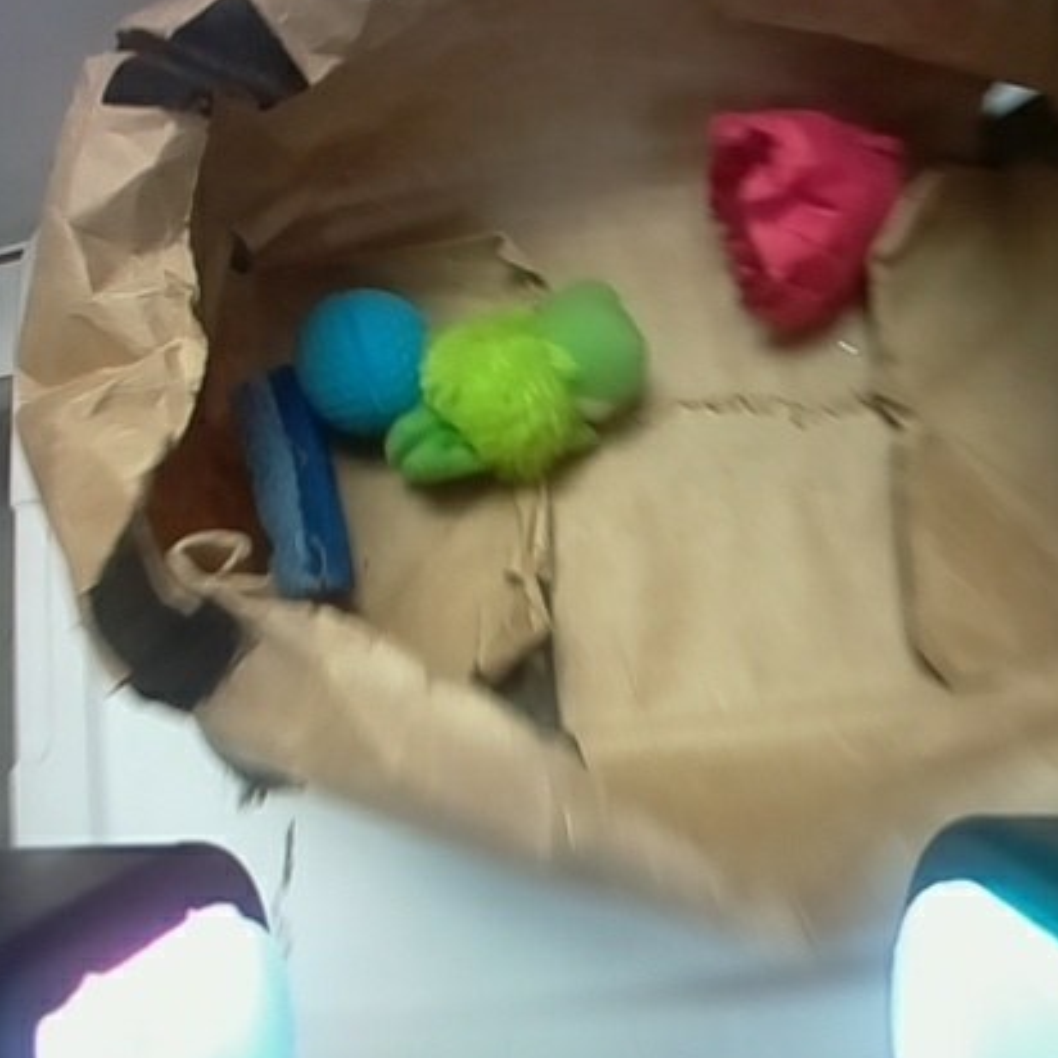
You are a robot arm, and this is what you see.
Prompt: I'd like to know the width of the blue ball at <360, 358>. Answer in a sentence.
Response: My estimate is 34 millimeters.

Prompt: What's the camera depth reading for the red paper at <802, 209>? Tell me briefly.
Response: About 216 millimeters from the camera.

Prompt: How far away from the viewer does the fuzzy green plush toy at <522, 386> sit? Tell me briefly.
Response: About 222 millimeters from the camera.

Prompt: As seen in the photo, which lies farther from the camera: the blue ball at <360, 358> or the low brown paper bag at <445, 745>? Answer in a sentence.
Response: That's the blue ball.

